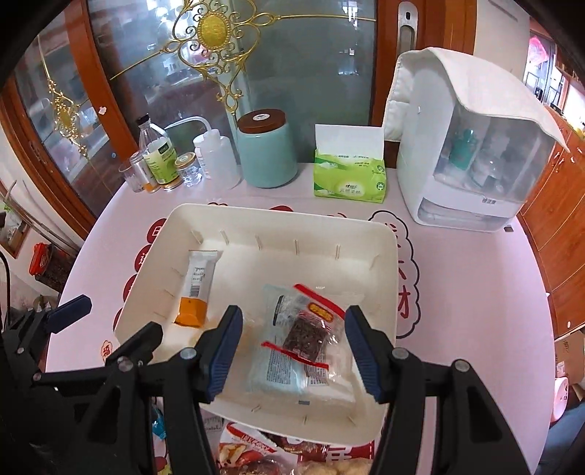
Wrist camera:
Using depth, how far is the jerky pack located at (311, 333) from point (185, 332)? 7.2 in
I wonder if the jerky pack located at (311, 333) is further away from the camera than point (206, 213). no
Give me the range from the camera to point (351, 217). 14.6 in
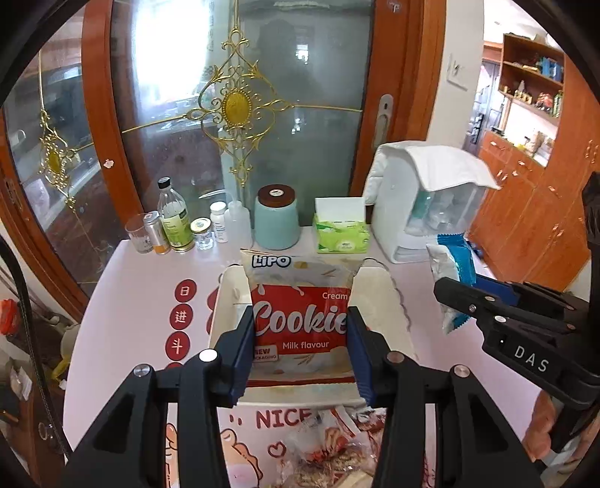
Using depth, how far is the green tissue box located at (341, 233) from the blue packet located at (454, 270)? 15.7 in
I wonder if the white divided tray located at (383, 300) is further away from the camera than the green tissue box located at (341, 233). no
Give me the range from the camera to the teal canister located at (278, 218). 19.7 in
